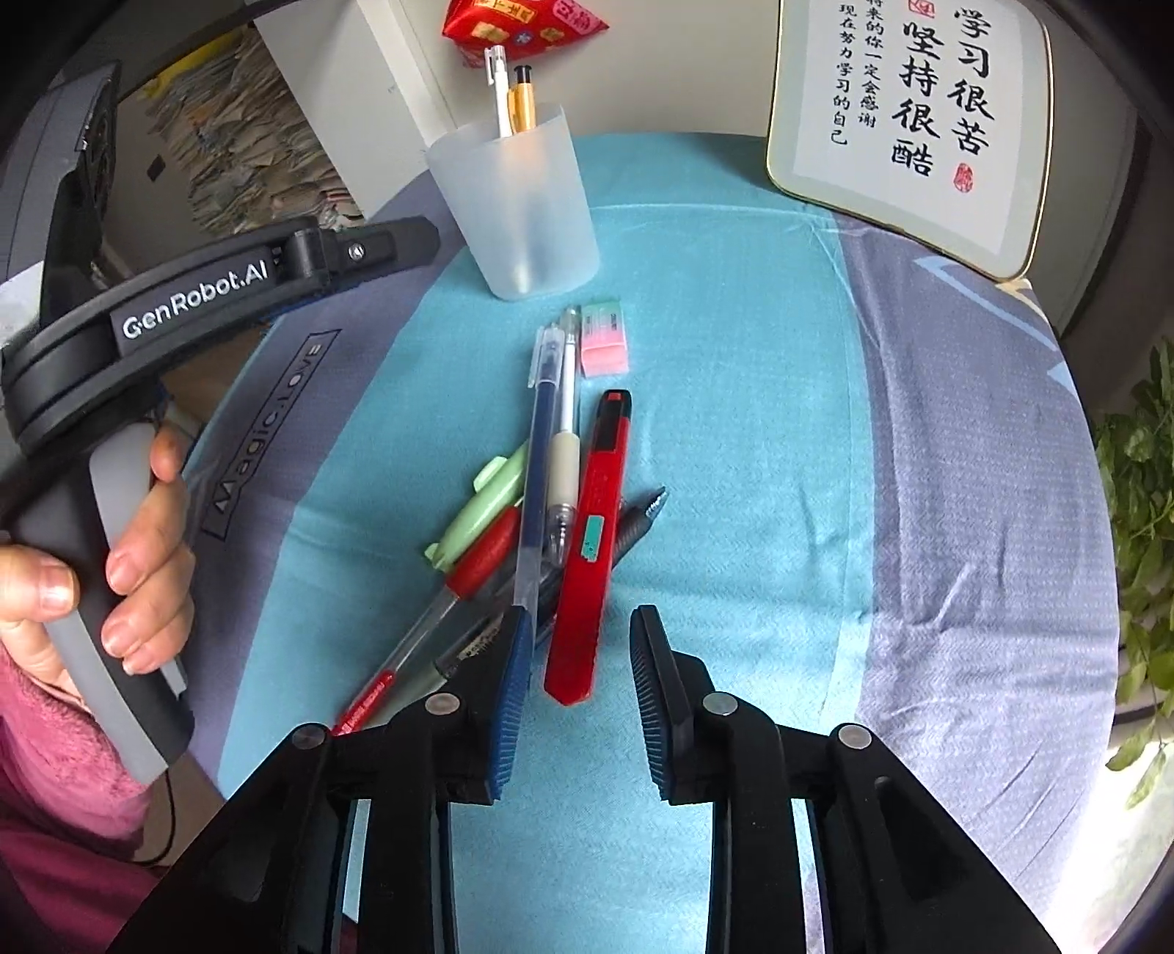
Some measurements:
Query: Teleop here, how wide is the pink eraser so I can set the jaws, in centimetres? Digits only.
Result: 2.0
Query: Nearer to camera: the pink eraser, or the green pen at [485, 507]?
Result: green pen
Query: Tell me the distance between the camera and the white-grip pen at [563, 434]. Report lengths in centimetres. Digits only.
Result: 16.4
